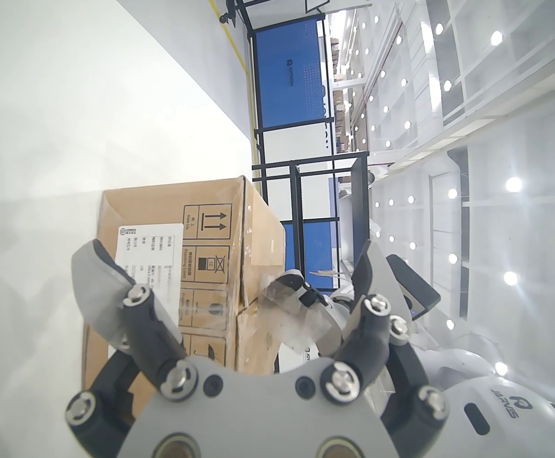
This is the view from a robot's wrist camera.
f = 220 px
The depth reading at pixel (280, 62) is 309.8 cm.
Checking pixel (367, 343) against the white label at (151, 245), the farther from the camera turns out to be the white label at (151, 245).
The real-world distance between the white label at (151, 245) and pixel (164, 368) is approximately 15.4 cm.
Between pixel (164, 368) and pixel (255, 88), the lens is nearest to pixel (164, 368).
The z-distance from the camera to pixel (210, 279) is 17.6 cm.
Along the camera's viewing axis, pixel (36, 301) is 14.0 cm out.
